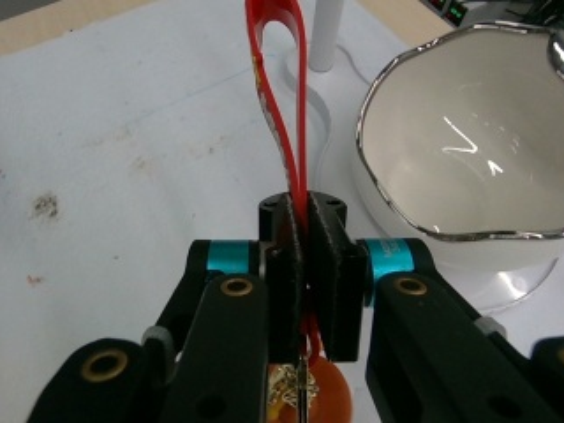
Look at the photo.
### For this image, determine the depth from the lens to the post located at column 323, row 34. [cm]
The post located at column 323, row 34 sits about 29.3 centimetres away.

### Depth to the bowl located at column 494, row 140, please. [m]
Somewhere near 0.251 metres.

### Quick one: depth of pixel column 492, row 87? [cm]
Close to 23.4 centimetres.

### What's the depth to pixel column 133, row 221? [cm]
That's 26.4 centimetres.

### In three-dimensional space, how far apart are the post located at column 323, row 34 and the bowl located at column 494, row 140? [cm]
roughly 14.3 centimetres

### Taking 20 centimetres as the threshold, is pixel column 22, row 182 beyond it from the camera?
Yes

